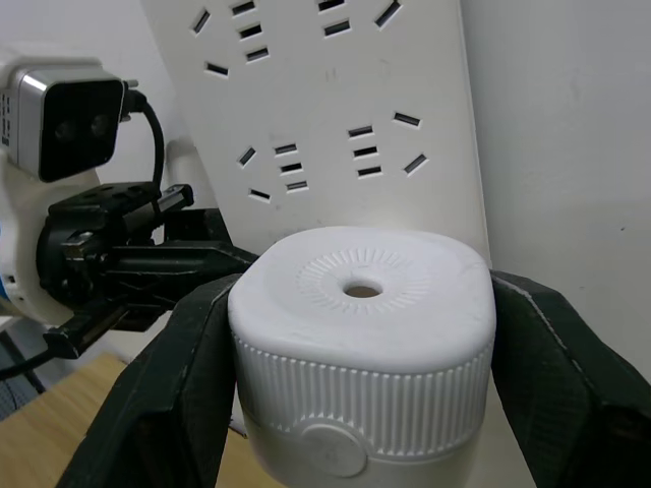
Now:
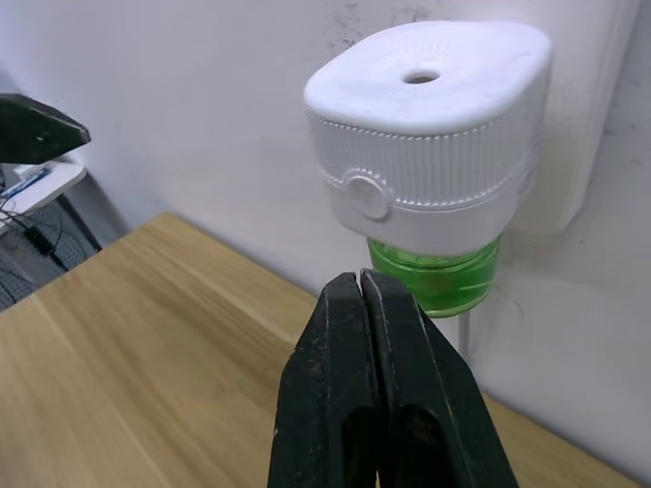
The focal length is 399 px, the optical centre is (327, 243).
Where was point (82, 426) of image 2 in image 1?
out of view
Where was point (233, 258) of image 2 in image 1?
hidden
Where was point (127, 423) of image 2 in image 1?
out of view
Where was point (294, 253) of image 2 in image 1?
hidden
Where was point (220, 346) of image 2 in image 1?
out of view
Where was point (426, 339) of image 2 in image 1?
on the gripper
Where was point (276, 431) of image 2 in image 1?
on the gripper
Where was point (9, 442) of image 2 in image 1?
out of view
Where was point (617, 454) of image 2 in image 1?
out of view
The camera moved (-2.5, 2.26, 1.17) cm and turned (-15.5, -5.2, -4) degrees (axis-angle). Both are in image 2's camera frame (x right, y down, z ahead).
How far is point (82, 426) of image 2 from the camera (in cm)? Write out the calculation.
Same point in image 1: out of view, so can't triangulate
Depth by eye ≈ 33.8 cm
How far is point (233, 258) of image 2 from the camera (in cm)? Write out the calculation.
Same point in image 1: hidden, so can't triangulate
Depth by eye ≈ 46.7 cm
